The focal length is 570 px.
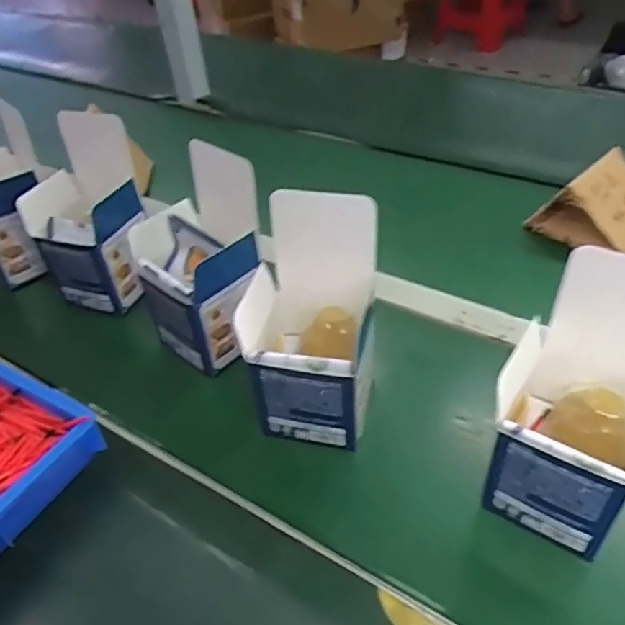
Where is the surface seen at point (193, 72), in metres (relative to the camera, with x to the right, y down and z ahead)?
(-0.204, -0.411, 0.983)

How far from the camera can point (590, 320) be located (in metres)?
0.38

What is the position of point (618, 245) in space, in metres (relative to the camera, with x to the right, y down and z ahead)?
(0.321, -0.071, 0.601)

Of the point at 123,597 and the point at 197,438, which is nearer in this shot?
the point at 123,597

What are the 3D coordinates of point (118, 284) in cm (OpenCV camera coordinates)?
(-20.1, -2.9, 59.3)

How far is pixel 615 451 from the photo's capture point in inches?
14.30

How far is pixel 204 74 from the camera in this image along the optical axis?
3.318 feet

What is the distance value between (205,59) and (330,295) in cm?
72.5

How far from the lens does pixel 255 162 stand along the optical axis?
101.8 cm

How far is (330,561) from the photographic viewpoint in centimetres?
39.0

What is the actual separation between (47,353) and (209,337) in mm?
287

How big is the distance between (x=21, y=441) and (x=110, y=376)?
20.5cm

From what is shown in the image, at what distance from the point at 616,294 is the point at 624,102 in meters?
0.72

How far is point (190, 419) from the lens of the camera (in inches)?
19.51

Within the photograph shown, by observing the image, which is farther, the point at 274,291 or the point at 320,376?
the point at 274,291

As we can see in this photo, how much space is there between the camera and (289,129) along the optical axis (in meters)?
1.01

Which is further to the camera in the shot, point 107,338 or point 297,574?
point 107,338

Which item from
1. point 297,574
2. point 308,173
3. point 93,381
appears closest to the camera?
point 297,574

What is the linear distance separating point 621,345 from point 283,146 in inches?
30.25

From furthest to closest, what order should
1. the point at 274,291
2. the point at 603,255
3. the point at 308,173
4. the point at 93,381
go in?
1. the point at 308,173
2. the point at 93,381
3. the point at 274,291
4. the point at 603,255

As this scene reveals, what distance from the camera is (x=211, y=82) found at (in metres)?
1.03

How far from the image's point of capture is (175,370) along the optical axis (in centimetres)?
57.8

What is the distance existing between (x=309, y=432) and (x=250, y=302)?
0.390ft
